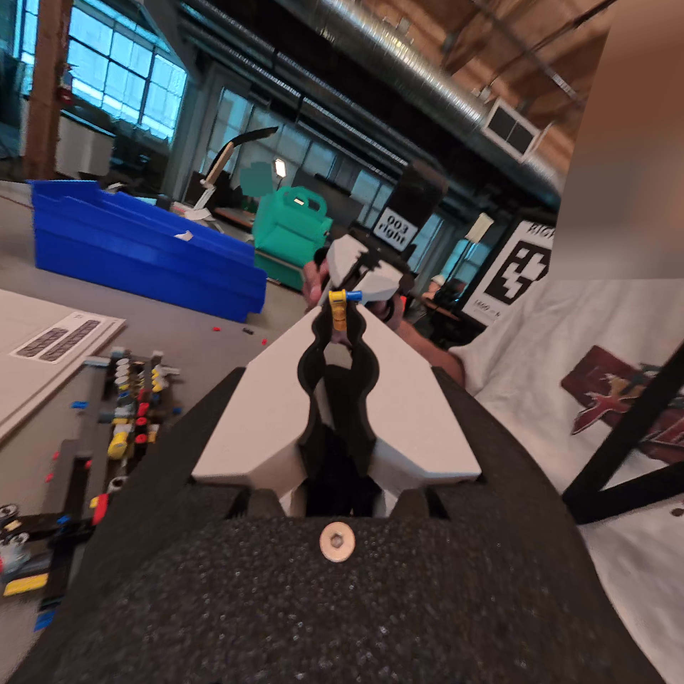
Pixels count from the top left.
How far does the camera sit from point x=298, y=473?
2.8 inches

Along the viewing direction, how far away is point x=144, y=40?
192.2 inches

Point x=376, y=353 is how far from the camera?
4.0 inches

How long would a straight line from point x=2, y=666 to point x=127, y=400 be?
5.2 inches

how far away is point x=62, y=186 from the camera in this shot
15.4 inches

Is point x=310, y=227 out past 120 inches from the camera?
No

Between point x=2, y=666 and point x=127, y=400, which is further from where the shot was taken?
Point x=127, y=400

